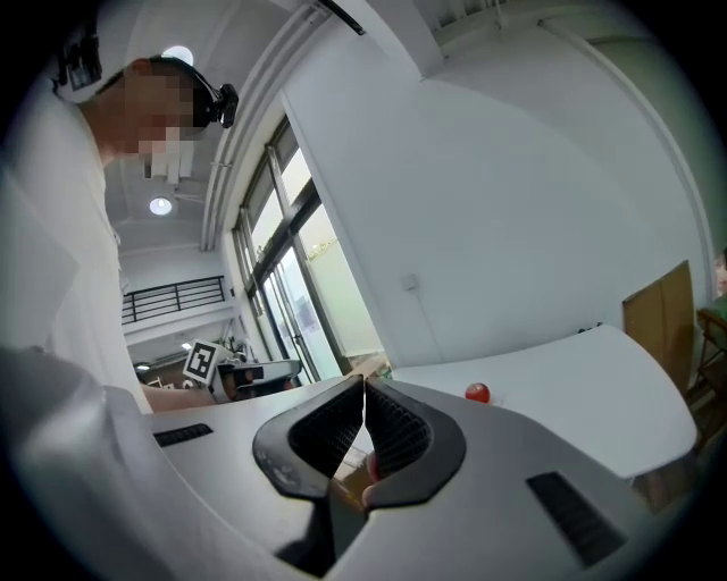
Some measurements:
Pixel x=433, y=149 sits 74.6 centimetres from the camera.
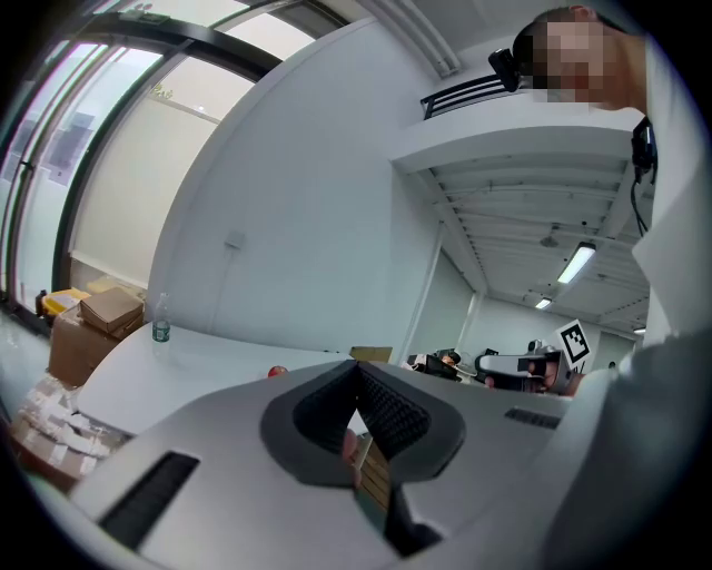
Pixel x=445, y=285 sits 298.7 centimetres from the camera.
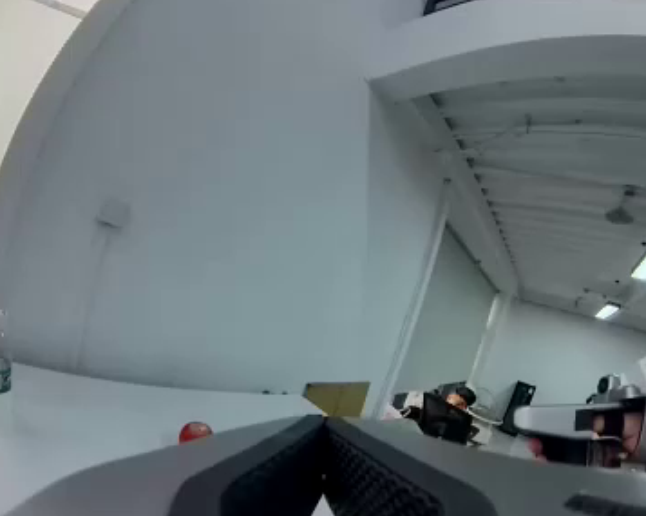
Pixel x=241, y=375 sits 106.0 centimetres from the camera.
